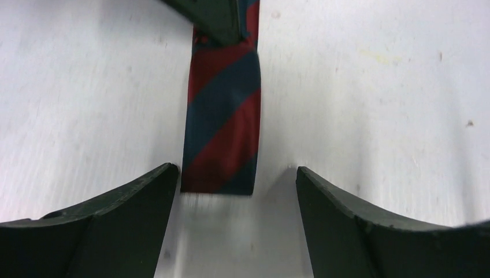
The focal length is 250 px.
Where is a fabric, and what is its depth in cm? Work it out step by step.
Position in the image: (223, 94)
Edges: (187, 93), (260, 99)
Apparent span = sqrt((260 - 187)**2 + (99 - 93)**2) = 73 px
Physical span ~ 4.0 cm
Depth = focal length * physical span / apparent span = 250 * 4.0 / 73 = 13.7 cm
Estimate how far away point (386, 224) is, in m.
0.064
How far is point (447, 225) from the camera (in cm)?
15.6
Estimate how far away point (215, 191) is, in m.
0.141
